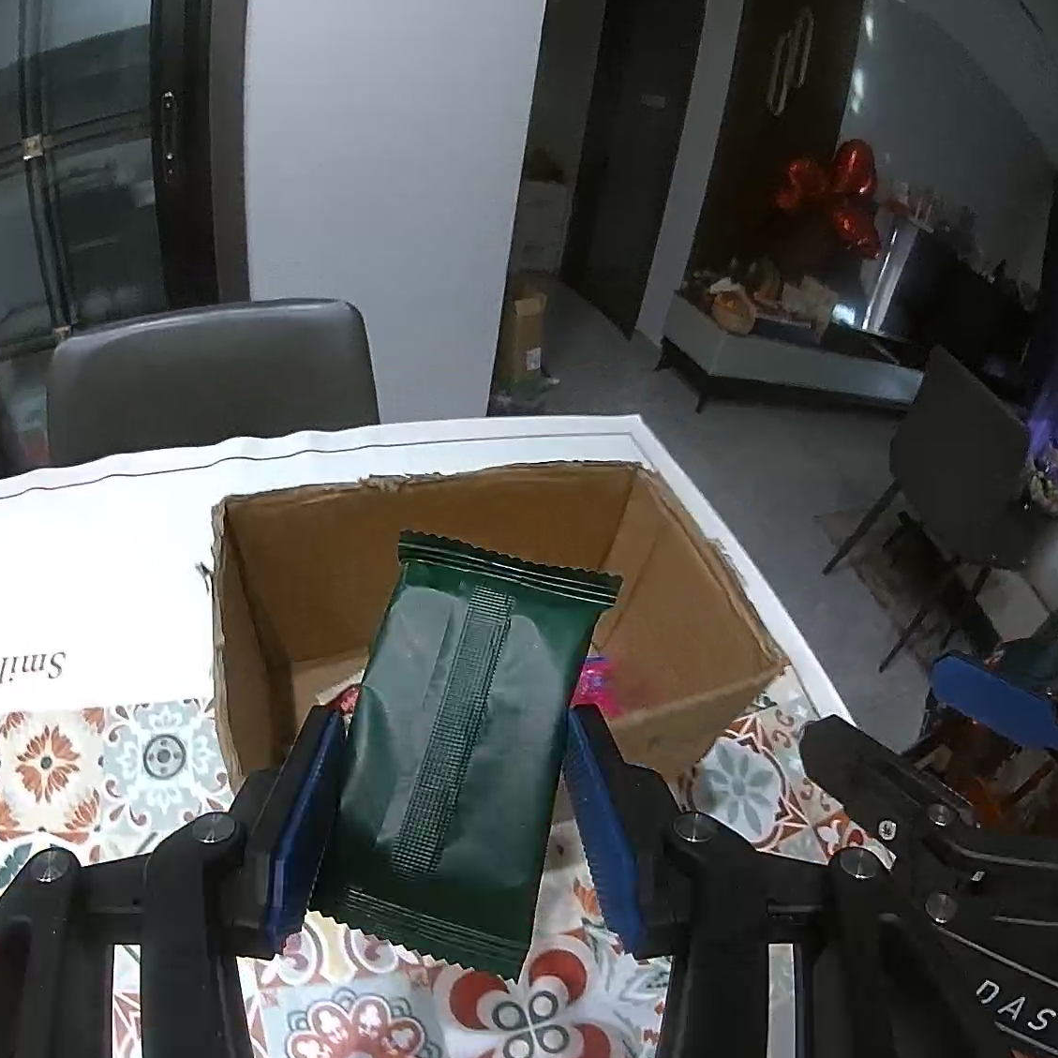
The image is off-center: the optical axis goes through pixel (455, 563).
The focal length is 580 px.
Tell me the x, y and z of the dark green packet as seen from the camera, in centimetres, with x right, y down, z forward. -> -0.3, 5.3, 10.0
